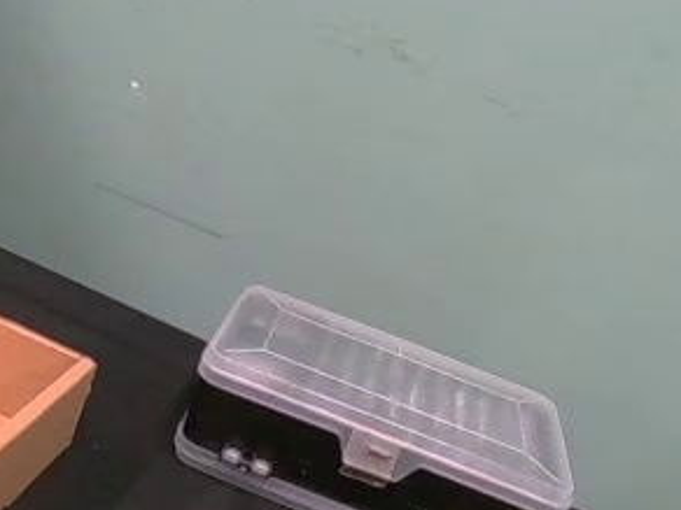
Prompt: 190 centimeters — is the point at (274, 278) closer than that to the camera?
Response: yes

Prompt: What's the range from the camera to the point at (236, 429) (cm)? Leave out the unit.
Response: 36.0

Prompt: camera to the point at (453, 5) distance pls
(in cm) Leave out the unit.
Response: 66.4

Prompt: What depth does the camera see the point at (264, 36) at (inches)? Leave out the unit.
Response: 27.5

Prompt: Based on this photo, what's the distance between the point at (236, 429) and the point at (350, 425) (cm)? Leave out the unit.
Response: 4.5

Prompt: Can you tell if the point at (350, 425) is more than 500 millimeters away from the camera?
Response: no

